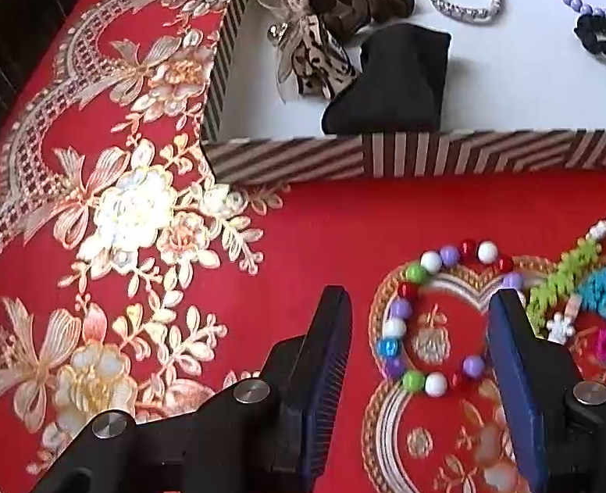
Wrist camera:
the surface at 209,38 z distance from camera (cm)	32
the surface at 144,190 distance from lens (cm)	27
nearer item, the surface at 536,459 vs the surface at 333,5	surface at 536,459
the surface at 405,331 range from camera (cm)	21
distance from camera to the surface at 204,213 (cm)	25
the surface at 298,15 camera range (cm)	28
